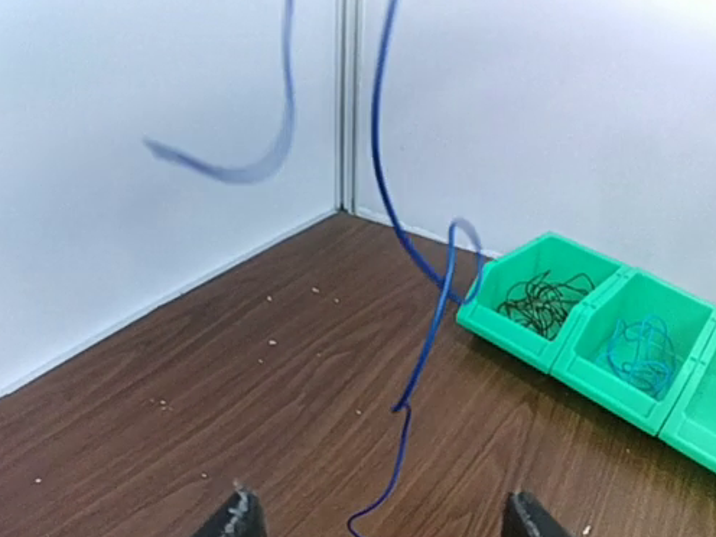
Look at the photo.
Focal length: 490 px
- the spot at column 305, row 313 vs the spot at column 64, row 172 depth delta: 0.116m
- the spot at column 305, row 313 → the spot at column 495, row 393 length: 0.236m
- depth at the spot at column 495, row 393: 0.447m
- distance camera to the spot at column 500, row 238: 0.732m
- nearest pick (the spot at column 302, row 318, the spot at column 324, row 15): The spot at column 302, row 318
- the spot at column 165, row 162 camera depth: 0.551m
